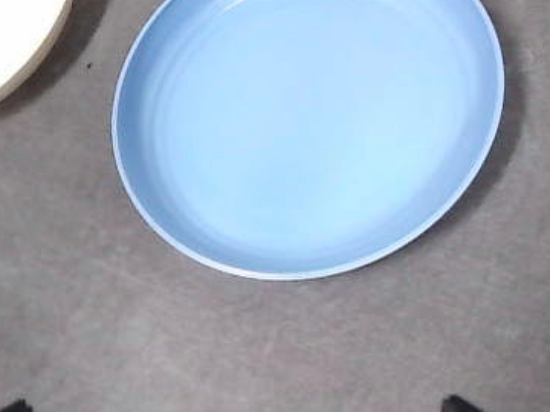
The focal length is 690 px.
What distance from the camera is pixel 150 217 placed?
0.352 metres

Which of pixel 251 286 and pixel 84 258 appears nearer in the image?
pixel 251 286

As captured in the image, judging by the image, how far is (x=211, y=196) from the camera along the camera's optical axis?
0.366 metres

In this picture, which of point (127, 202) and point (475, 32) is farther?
point (127, 202)

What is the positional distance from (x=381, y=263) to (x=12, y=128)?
0.239 meters

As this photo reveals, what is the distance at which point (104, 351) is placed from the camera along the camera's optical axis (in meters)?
0.351

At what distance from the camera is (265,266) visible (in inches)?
13.32

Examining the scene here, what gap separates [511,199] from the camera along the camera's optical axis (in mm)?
340

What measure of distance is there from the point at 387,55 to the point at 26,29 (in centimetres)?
22.2

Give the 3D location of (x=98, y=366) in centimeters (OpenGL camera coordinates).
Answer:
(-9.2, -8.4, -34.9)

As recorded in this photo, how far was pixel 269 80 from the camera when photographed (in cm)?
38.6

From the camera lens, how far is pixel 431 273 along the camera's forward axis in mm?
333

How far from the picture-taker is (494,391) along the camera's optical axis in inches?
12.11

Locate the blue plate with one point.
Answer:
[310, 96]

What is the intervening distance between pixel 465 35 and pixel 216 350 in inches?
7.93

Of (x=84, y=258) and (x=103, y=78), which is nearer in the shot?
(x=84, y=258)

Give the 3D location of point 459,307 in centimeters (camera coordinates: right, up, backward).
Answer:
(8.6, -4.8, -32.5)

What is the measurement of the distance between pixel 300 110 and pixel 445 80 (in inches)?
2.96

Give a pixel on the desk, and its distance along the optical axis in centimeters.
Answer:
(240,348), 33.8 centimeters
